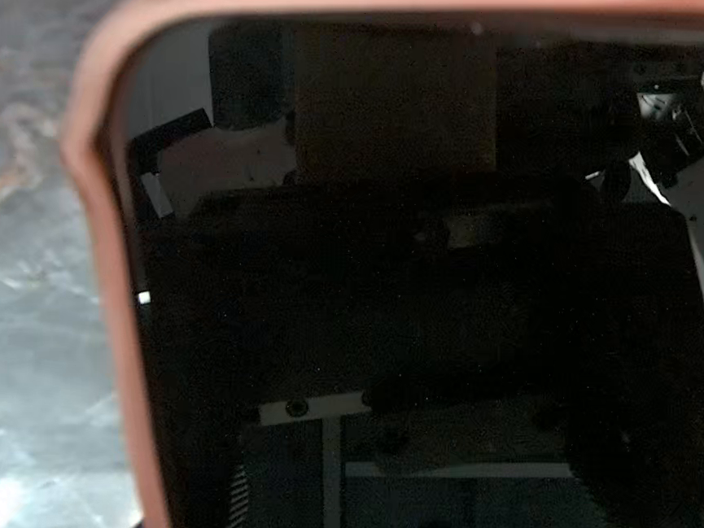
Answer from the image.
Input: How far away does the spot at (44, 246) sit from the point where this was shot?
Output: Approx. 0.085 metres.
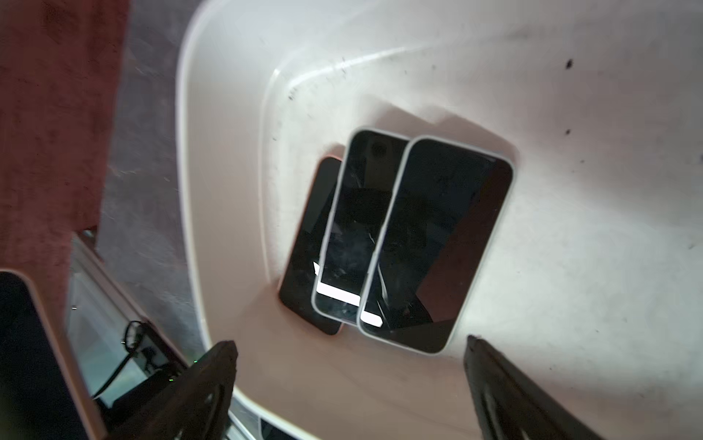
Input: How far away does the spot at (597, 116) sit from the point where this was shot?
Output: Approx. 0.151 metres.
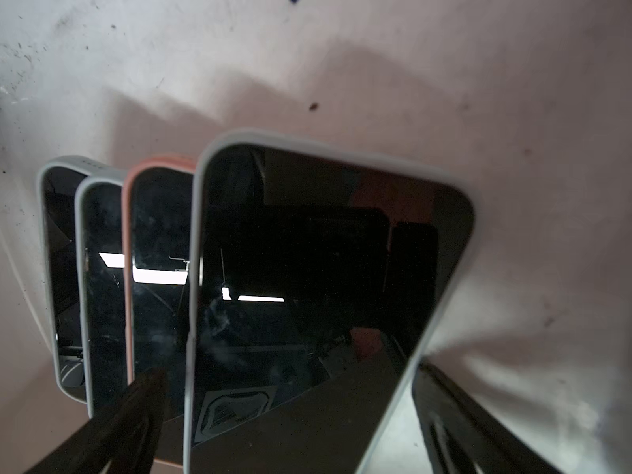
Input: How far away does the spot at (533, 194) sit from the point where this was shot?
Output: Approx. 0.078 metres.
